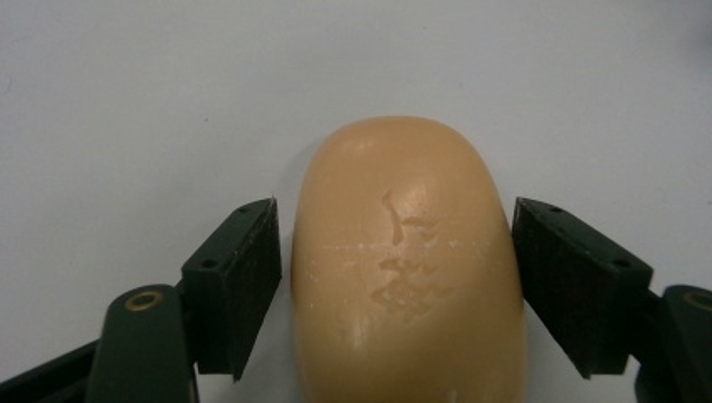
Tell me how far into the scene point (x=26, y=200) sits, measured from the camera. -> Point (x=26, y=200) appears at a camera distance of 12.0 cm.
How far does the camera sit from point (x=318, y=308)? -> Point (x=318, y=308) is at a depth of 7.6 cm.
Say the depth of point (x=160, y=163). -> Measured from the camera, point (x=160, y=163) is 12.5 cm away.
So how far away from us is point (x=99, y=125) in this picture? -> Seen from the camera, point (x=99, y=125) lies at a depth of 13.2 cm.
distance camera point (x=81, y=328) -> The distance between the lens and point (x=81, y=328) is 10.4 cm.
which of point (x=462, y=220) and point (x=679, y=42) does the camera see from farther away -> Comparing point (x=679, y=42) and point (x=462, y=220), the more distant object is point (x=679, y=42).
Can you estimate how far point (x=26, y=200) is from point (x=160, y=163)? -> Between point (x=160, y=163) and point (x=26, y=200), the distance is 4.4 cm.
